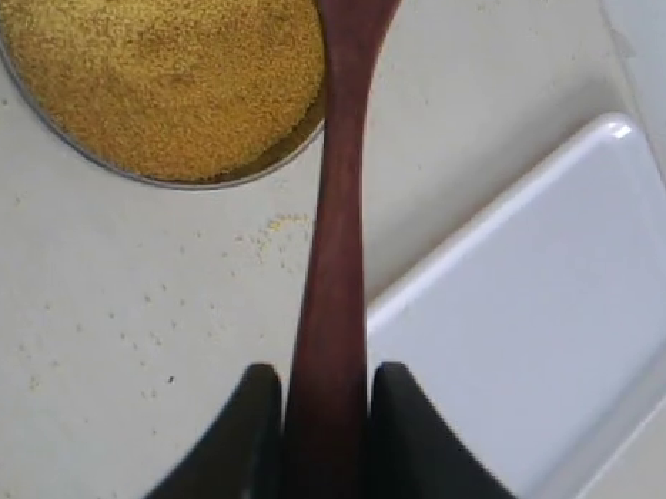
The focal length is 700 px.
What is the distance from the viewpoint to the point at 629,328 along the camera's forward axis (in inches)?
18.88

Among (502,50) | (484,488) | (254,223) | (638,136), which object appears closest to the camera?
(484,488)

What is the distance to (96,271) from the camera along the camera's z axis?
0.31 m

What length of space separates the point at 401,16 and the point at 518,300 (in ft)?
0.60

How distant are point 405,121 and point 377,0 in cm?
27.3

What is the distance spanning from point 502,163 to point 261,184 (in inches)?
6.18

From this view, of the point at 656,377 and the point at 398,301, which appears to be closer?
the point at 398,301

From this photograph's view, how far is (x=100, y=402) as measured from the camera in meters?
0.32

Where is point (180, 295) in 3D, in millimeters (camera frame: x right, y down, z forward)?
(-72, 22, 331)

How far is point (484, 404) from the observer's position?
422mm

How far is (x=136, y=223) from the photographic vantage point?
0.32 metres

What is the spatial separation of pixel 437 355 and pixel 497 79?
6.55 inches

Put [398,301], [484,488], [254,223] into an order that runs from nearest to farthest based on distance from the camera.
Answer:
[484,488] < [254,223] < [398,301]

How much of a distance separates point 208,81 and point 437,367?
0.688ft

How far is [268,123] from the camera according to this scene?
29.8 centimetres

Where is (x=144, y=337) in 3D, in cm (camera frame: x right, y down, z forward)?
(-8.6, 4.0, 32.4)

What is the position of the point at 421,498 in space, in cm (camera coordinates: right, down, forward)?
(1.0, 2.7, 7.8)

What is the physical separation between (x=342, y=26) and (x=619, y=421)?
0.43 meters

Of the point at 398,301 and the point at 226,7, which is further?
the point at 398,301

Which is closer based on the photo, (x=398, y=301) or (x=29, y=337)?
(x=29, y=337)

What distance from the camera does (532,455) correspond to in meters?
0.44

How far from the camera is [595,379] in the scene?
18.37 inches

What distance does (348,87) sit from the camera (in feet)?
0.37
